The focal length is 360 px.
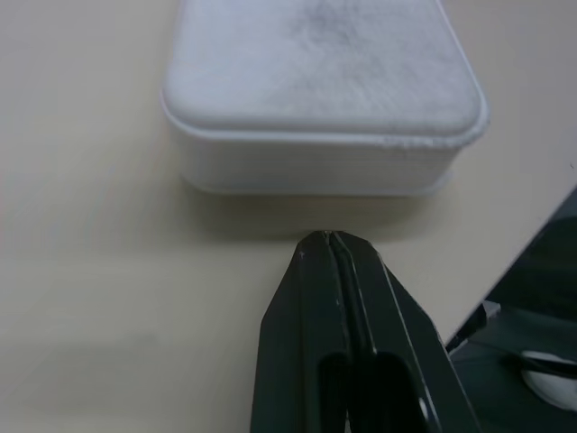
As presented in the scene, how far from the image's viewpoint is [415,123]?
77 millimetres

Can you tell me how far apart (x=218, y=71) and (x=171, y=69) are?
1.1 cm

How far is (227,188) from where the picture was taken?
92 millimetres

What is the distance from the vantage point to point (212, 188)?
0.092 meters

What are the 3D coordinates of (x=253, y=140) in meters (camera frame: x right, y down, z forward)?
(-0.008, -0.017, 0.077)

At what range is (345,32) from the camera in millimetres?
88

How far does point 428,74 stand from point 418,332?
0.059 meters

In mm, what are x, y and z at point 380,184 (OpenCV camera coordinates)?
(24, -9, 91)

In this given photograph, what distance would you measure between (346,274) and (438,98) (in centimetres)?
4.6

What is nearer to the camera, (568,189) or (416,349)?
(416,349)

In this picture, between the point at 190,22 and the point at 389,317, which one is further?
the point at 190,22

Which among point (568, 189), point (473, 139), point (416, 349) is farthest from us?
point (568, 189)

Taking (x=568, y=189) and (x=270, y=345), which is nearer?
(x=270, y=345)

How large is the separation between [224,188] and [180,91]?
0.085 ft

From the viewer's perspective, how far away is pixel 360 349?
0.183ft

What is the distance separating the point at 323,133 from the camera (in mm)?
77

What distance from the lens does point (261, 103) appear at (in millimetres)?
77

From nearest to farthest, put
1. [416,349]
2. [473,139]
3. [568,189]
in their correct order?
1. [416,349]
2. [473,139]
3. [568,189]

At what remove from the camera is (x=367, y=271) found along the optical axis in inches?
2.69

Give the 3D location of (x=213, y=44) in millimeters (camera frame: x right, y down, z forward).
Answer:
(-18, -42, 85)

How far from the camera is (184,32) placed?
88mm

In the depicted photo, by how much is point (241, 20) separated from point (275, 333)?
76mm
